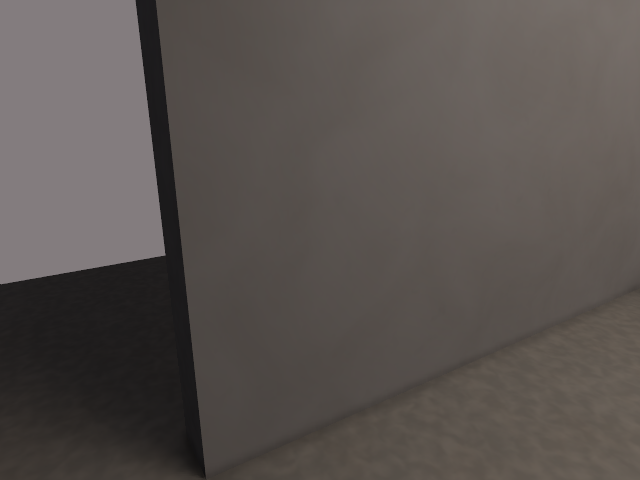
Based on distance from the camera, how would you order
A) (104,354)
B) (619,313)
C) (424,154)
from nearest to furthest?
(424,154)
(104,354)
(619,313)

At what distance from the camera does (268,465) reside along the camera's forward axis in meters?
1.120

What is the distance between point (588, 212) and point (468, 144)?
0.777 meters

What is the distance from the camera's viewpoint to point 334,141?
1022 millimetres

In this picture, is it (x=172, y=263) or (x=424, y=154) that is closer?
(x=172, y=263)

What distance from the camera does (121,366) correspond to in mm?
1538

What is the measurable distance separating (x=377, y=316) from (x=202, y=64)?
2.575 ft

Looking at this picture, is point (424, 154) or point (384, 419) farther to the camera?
point (384, 419)

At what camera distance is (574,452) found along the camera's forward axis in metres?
1.157

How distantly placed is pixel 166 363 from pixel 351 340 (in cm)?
72.8

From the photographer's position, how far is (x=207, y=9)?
0.807m

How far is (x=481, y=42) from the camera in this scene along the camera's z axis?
1183mm

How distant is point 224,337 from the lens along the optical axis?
1.003 metres

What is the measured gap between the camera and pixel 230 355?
1.024 metres

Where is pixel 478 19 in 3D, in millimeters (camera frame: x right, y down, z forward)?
(414, -577, 1157)

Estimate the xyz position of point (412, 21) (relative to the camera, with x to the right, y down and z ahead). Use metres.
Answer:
(0.219, -0.518, 1.049)

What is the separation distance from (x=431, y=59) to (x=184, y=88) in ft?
2.060

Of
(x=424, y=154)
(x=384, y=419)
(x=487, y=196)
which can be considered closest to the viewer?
(x=424, y=154)

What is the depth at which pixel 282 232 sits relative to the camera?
1012 mm

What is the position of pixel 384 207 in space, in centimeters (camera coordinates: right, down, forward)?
(16.8, -8.5, 115.4)

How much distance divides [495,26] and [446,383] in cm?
107.3

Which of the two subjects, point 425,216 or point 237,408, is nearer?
point 237,408

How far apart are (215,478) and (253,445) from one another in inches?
4.50
